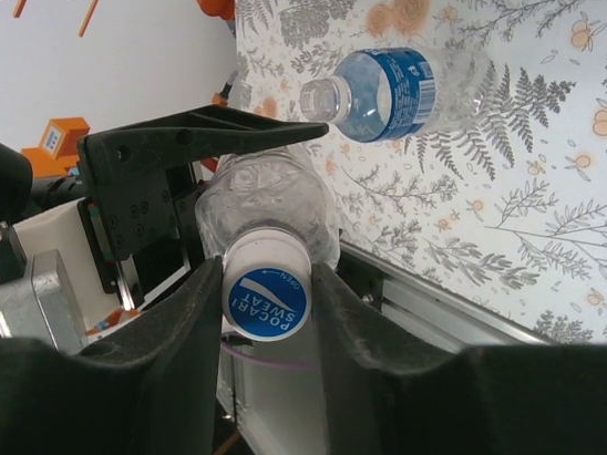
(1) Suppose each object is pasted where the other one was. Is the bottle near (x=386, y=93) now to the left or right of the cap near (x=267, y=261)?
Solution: left
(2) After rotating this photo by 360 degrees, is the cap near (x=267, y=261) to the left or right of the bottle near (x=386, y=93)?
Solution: left
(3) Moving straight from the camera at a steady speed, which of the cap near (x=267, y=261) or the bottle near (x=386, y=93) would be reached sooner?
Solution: the cap
